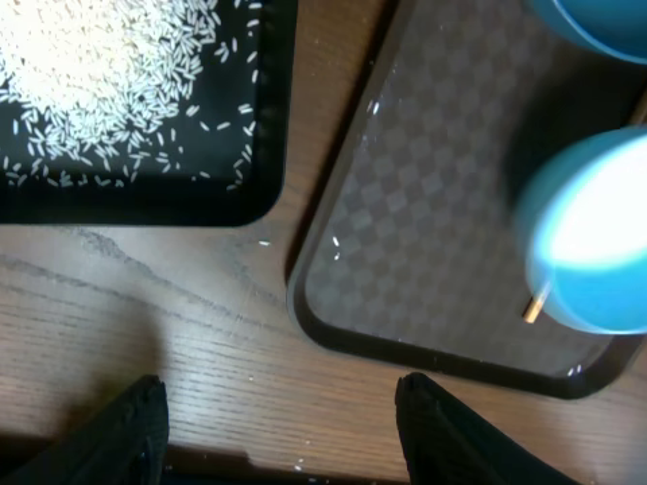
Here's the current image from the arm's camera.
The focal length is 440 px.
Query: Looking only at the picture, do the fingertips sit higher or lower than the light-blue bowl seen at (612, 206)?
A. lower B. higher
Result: A
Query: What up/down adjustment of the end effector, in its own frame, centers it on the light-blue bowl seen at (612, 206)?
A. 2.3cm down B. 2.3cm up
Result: A
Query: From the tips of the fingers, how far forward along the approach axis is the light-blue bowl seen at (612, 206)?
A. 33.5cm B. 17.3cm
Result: B
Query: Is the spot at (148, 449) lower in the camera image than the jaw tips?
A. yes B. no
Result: A
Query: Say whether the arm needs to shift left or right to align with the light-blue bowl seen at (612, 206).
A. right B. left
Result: A
